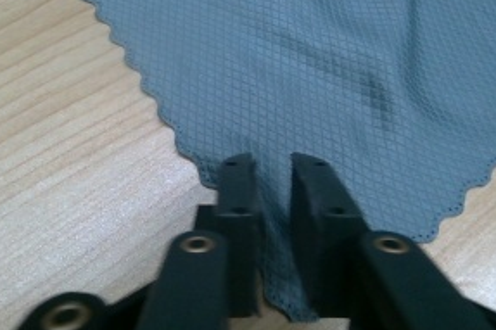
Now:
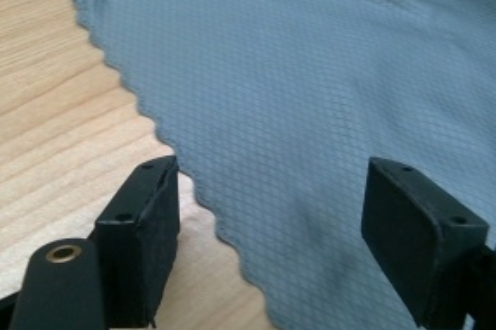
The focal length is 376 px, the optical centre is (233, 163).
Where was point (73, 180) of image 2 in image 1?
[48, 90]
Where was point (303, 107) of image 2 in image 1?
[261, 18]
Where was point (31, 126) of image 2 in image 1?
[10, 47]
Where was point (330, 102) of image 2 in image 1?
[288, 12]
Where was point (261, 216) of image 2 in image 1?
[217, 113]
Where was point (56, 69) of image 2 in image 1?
out of view
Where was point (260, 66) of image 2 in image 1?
out of view
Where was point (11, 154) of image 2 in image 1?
out of view
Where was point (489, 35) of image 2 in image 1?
out of view
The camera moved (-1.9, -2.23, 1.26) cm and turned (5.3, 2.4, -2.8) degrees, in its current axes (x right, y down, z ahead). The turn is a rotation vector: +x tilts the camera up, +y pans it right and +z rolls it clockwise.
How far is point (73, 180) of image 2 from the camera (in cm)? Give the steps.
Match in image 1: (48, 90)
Lens distortion: small
Corrected for the turn = (48, 90) rotated by (-5.3, -2.4, 2.8) degrees = (34, 115)
Disparity in y = 115 - 180 = -65 px
Pixels from centre = 115 - 163 = -48 px
Depth = (focal length * move down - pixels from centre * move ahead) / disparity = (376 * (-2.23) - (-48) * 1.26) / (-65) = (-838.48 - (-60.48)) / (-65) = -778 / (-65) = 12.0 cm
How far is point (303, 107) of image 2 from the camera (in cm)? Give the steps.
Match in image 1: (261, 18)
Lens distortion: small
Corrected for the turn = (261, 18) rotated by (-5.3, -2.4, 2.8) degrees = (251, 58)
Disparity in x = 251 - 303 = -52 px
Pixels from centre = 251 - 233 = 18 px
Depth = (focal length * move right - pixels from centre * move ahead) / disparity = (376 * (-1.9) - 18 * 1.26) / (-52) = (-714.4 - 22.68) / (-52) = -737.08 / (-52) = 14.2 cm
